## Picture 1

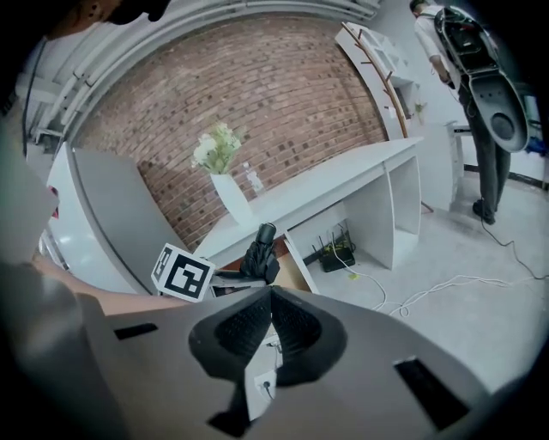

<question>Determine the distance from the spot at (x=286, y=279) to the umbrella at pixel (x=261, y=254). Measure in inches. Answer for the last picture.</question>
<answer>~10.4 in.</answer>
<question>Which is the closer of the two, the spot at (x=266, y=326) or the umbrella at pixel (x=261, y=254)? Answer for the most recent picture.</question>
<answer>The spot at (x=266, y=326).</answer>
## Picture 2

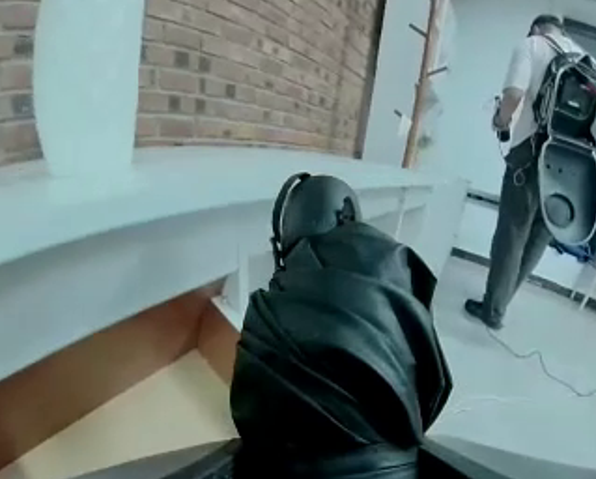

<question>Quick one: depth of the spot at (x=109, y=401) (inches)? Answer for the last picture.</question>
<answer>~8.9 in.</answer>
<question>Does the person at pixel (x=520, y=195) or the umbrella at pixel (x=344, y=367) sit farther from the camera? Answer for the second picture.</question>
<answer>The person.</answer>
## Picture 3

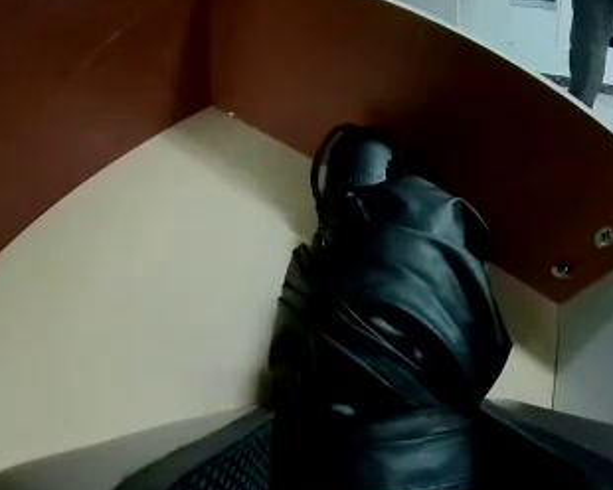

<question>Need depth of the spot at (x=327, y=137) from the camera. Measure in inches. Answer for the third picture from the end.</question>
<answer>~34.7 in.</answer>
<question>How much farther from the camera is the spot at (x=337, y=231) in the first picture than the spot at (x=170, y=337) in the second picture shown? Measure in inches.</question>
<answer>29.5 in.</answer>
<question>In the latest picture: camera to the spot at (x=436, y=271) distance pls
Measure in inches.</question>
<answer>~3.6 in.</answer>
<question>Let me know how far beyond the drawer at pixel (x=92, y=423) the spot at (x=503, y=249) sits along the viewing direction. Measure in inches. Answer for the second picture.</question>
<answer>~40.6 in.</answer>
